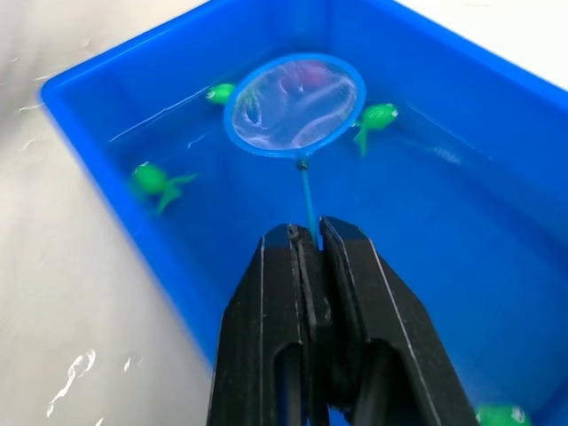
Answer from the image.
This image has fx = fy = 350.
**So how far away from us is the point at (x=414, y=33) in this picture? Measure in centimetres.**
approximately 21.3 cm

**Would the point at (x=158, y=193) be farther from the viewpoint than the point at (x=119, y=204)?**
yes

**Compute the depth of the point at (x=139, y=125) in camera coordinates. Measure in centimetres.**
approximately 23.4 cm

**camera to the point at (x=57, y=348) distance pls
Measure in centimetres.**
approximately 21.4 cm

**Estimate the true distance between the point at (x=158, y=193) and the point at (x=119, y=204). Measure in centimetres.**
approximately 6.7 cm

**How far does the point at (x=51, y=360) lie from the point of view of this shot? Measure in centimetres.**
approximately 21.0 cm

